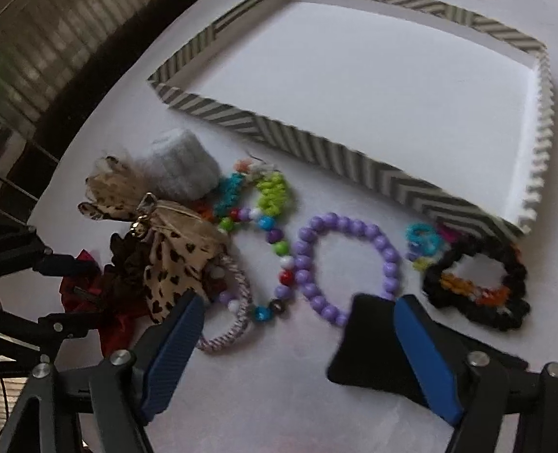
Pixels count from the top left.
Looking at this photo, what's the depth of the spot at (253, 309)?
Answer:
18.0cm
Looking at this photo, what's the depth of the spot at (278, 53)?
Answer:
26.9cm
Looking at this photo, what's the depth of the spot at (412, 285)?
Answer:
16.4cm
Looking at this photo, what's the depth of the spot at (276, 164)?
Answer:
21.9cm
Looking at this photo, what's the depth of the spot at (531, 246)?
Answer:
14.7cm
